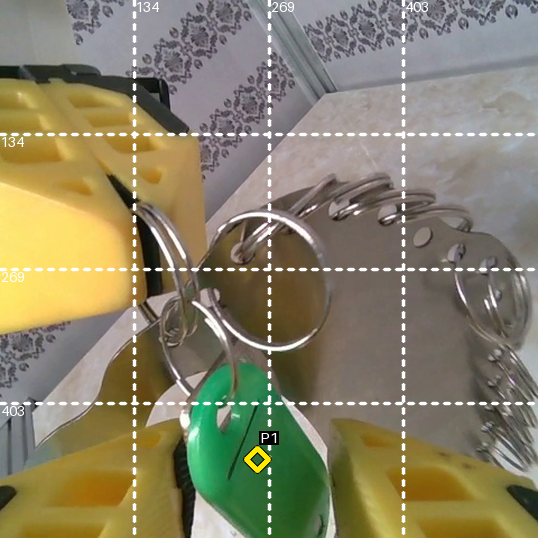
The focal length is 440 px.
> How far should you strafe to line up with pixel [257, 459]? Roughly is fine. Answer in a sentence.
The side-to-side move that centers the gripper on pixel [257, 459] is 1 mm left.
